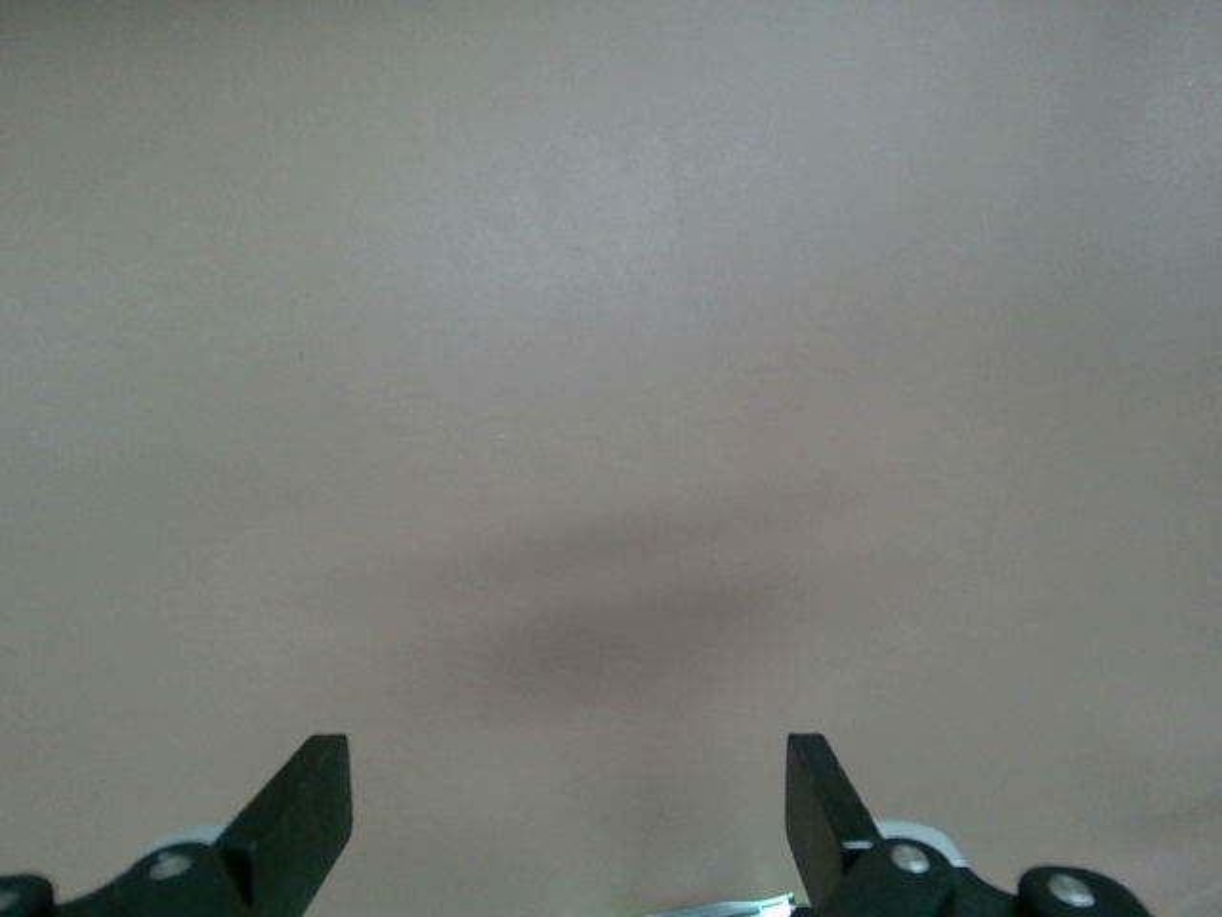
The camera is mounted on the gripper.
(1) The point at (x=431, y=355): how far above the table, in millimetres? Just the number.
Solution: 0
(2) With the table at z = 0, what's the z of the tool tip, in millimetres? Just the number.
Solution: 450
